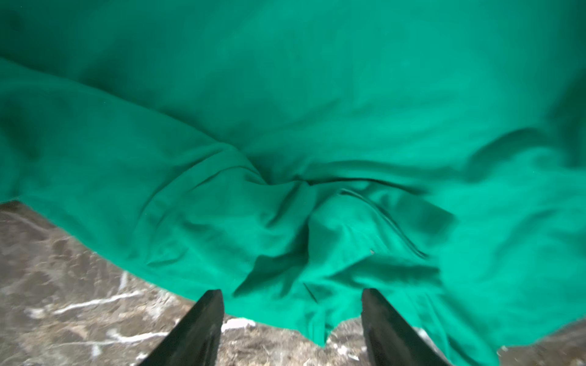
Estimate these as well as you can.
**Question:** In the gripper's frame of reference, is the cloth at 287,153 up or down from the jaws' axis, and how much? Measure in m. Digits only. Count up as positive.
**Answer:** 0.046

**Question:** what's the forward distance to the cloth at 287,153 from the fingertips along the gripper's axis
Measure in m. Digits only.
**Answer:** 0.058

